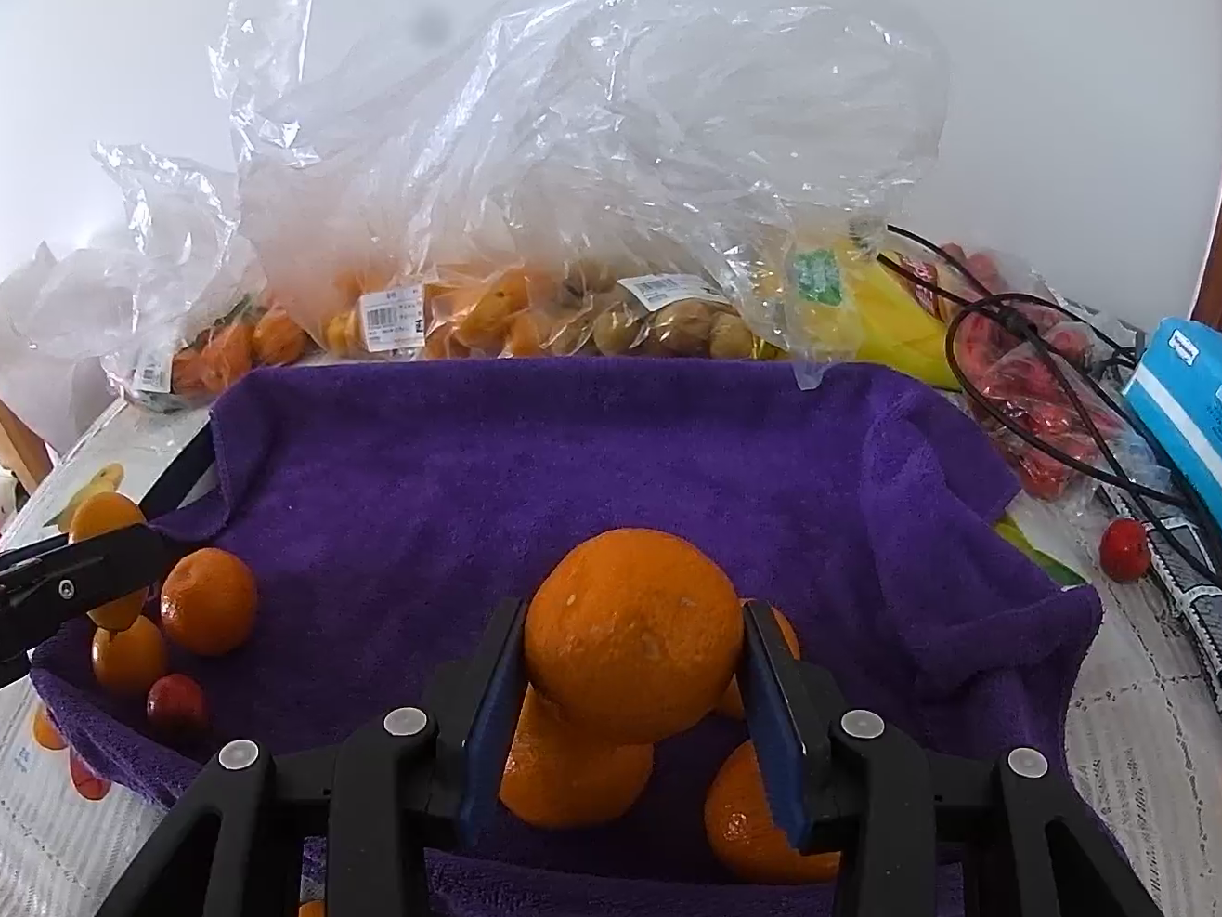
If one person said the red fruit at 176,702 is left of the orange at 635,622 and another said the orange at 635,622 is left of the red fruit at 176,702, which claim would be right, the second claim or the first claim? The first claim
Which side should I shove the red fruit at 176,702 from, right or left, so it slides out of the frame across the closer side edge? Right
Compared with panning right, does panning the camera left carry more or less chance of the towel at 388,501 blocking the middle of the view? More
